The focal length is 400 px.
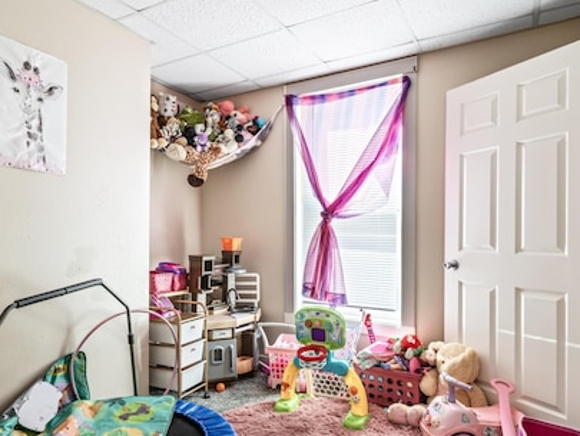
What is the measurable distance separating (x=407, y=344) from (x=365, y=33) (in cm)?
204

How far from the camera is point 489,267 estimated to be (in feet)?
8.44

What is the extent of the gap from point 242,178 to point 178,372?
1.78m

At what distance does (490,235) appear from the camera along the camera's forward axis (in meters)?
2.59

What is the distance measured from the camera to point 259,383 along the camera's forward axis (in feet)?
9.95

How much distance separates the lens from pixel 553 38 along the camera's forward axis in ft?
9.06

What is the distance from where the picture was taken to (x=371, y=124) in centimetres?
324

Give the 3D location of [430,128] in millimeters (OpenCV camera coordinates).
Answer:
(953, -620, 3061)

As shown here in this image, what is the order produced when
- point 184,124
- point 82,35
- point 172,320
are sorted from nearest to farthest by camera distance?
point 82,35 < point 172,320 < point 184,124

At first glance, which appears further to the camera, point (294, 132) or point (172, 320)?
point (294, 132)

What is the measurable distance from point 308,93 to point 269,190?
0.84 metres

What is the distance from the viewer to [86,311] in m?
2.14

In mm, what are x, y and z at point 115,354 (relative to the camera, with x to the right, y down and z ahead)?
(-1084, 847, 2320)

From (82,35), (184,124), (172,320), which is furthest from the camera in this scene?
(184,124)

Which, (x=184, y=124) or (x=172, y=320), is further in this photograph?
(x=184, y=124)

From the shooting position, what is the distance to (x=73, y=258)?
2.06 m

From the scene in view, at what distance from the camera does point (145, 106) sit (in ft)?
8.50

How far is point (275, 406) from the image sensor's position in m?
2.54

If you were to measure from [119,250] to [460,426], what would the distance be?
212 cm

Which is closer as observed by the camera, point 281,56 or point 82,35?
point 82,35

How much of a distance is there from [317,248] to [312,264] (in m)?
0.14

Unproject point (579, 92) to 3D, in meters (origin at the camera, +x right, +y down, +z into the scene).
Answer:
(1.39, -0.61, 2.27)

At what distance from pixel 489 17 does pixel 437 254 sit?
58.0 inches
